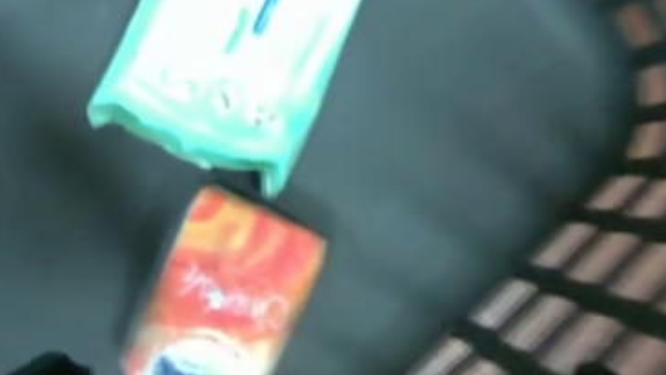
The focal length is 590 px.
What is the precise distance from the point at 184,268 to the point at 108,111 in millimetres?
69

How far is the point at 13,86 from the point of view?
231 mm

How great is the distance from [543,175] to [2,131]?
235mm

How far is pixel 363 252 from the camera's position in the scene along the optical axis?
263 mm

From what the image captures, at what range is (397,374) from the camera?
266 millimetres

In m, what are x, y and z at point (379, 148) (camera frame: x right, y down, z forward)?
(0.020, -0.017, 0.264)

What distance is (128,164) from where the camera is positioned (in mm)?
242

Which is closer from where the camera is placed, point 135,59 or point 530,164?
point 135,59

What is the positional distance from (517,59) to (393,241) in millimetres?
103

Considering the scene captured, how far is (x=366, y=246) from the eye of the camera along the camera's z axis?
26.4 cm

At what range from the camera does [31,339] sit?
23.4 centimetres

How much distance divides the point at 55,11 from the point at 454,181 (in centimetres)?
18.3

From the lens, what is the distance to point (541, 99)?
27.8cm

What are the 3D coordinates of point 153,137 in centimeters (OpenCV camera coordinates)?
(-7.2, -2.0, 23.4)

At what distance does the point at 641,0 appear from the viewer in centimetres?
24.4

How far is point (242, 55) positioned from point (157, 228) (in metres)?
0.079

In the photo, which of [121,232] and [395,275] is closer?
[121,232]

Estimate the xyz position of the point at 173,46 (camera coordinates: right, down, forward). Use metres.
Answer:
(-0.062, -0.055, 0.229)

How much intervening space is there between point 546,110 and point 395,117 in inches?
2.91

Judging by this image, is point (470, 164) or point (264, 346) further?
point (470, 164)

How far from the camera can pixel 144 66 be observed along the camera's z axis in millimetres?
228
